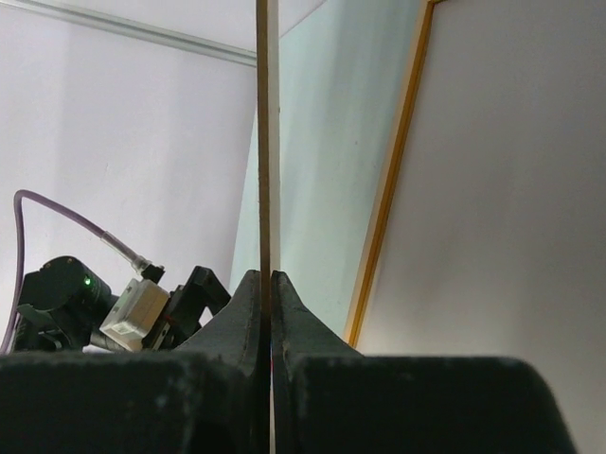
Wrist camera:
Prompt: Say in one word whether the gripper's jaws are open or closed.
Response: closed

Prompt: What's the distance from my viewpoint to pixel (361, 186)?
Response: 52.7 cm

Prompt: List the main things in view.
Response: black gripper, thin flat panel seen edge-on, black device with a cable, wood-coloured strip, pale surfaces

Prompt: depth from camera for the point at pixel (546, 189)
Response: 29.9 cm

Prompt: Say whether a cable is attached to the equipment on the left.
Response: yes, a purplish one

